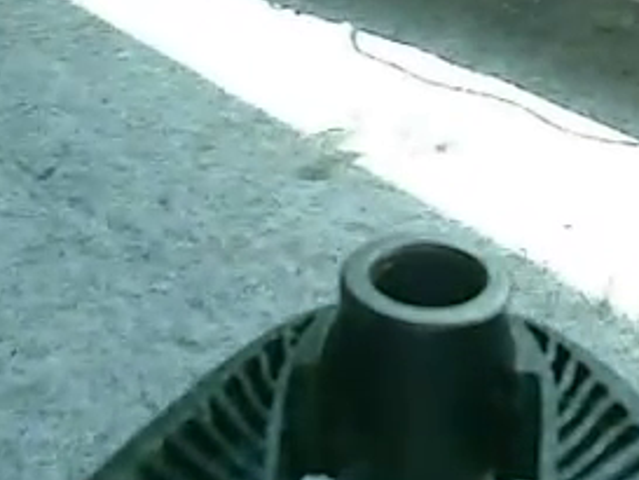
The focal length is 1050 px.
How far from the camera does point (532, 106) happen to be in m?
0.430

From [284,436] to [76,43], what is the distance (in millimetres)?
394

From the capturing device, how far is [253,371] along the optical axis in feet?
0.384

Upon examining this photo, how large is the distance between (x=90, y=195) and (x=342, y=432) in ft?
0.909

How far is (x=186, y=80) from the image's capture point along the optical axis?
0.447m

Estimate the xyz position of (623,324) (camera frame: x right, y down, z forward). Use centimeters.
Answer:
(9.4, 2.7, 32.3)

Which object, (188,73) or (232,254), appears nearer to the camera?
(232,254)

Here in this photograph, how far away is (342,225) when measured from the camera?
1.195ft

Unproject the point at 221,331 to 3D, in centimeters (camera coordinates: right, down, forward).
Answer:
(-2.8, 2.7, 32.4)

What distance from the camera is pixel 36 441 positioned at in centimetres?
29.4

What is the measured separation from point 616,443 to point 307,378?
0.115ft

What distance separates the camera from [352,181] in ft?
1.271

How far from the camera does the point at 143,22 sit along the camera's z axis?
0.491m

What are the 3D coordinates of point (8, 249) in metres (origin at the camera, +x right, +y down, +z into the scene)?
(-0.098, 0.002, 0.358)

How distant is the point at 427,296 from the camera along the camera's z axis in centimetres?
12.3

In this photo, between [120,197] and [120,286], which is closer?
[120,286]

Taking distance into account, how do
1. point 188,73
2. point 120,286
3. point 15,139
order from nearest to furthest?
point 120,286
point 15,139
point 188,73

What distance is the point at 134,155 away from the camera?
0.402 m

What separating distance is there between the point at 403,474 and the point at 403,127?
307 millimetres

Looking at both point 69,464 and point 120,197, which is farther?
point 120,197

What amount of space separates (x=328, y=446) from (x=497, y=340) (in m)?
0.023

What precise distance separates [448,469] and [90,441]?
7.52 inches

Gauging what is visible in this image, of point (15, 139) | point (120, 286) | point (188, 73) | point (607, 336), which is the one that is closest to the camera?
point (607, 336)
